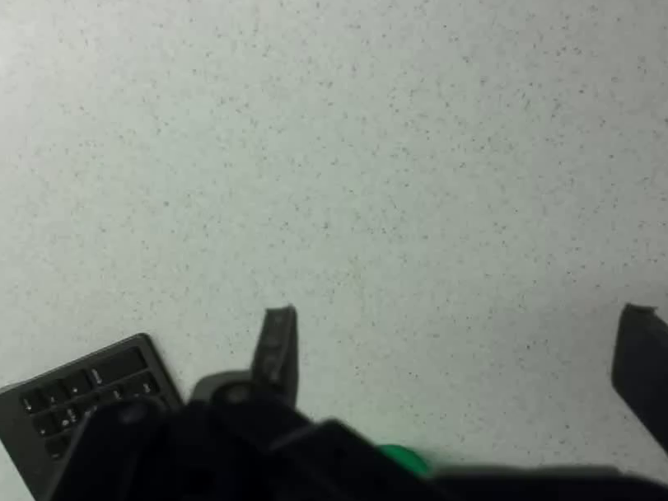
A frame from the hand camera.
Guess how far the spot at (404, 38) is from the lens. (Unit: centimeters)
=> 32
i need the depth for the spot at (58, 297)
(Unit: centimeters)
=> 41
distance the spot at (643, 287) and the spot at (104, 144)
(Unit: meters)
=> 0.33
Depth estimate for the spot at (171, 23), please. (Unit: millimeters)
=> 347
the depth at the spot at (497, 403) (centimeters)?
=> 36
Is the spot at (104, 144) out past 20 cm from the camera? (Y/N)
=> Y
